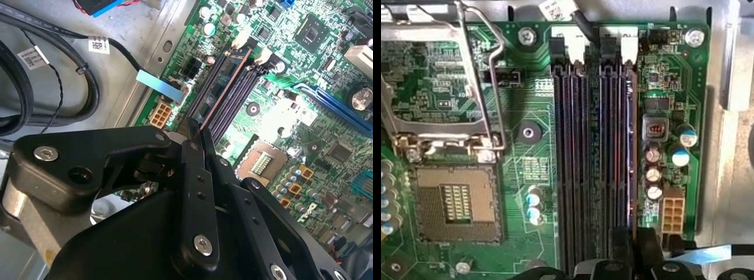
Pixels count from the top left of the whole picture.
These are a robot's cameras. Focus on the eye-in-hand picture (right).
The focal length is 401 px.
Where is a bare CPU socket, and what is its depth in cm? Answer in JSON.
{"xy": [459, 199], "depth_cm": 19.5}
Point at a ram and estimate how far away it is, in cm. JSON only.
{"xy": [632, 155], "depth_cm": 17.7}
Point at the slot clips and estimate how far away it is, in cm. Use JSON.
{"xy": [623, 45], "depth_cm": 15.4}
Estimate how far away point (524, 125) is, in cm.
18.3
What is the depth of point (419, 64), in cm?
17.6
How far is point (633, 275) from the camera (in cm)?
12.5
